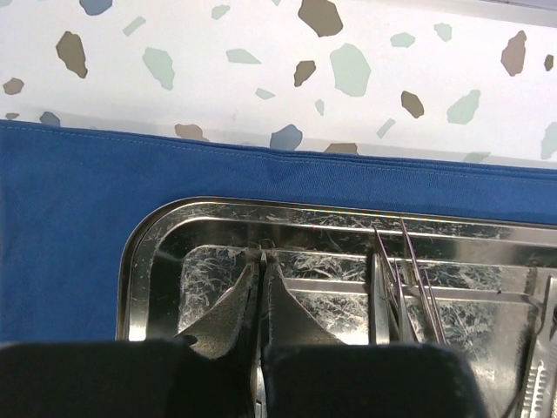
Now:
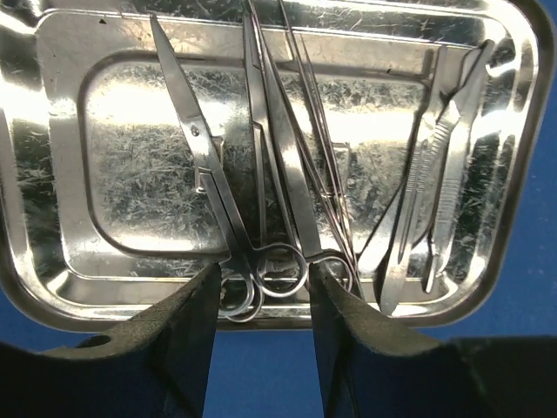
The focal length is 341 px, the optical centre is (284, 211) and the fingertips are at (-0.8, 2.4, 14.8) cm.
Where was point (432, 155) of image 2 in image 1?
[547, 375]
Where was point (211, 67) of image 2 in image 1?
[337, 293]
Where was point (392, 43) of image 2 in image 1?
[503, 270]
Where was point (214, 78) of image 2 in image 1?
[339, 303]
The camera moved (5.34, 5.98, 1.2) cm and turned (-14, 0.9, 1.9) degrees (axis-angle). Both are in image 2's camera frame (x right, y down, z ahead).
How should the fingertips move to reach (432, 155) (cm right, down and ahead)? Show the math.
Same point in image 1: (547, 375)
Lens distortion: small
Corrected for the turn = (547, 375) rotated by (14, -0.9, -1.9) degrees = (522, 273)
Disparity in y = 273 - 155 = 118 px
Pixels from centre = 273 - 211 = 62 px
Depth = (focal length * move down - pixels from centre * move ahead) / disparity = (341 * 5.98 - 62 * 1.2) / 118 = (2039.18 - 74.4) / 118 = 1964.78 / 118 = 16.7 cm
Right of the camera ~ 7.4 cm
Down from the camera ~ -2.8 cm
From the fingertips = (right, down, depth) - fingertips = (7.4, -2.8, 16.7) - (-0.8, 2.4, 14.8) = (8.2, -5.2, 1.9) cm
Is that point where the fingertips would close? no
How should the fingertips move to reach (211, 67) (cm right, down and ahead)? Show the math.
Same point in image 1: (337, 293)
Lens distortion: small
Corrected for the turn = (337, 293) rotated by (14, -0.9, -1.9) degrees = (331, 206)
Disparity in y = 206 - 67 = 139 px
Pixels from centre = 206 - 211 = -5 px
Depth = (focal length * move down - pixels from centre * move ahead) / disparity = (341 * 5.98 - (-5) * 1.2) / 139 = (2039.18 - (-6)) / 139 = 2045.18 / 139 = 14.7 cm
Right of the camera = (x - centre x) * depth / focal length = (211 - 284) * 14.7 / 341 = -3.1 cm
Down from the camera = (y - centre y) * depth / focal length = (67 - 211) * 14.7 / 341 = -6.2 cm
From the fingertips = (right, down, depth) - fingertips = (-3.1, -6.2, 14.7) - (-0.8, 2.4, 14.8) = (-2.3, -8.6, -0.1) cm
Is that point where the fingertips would close? no
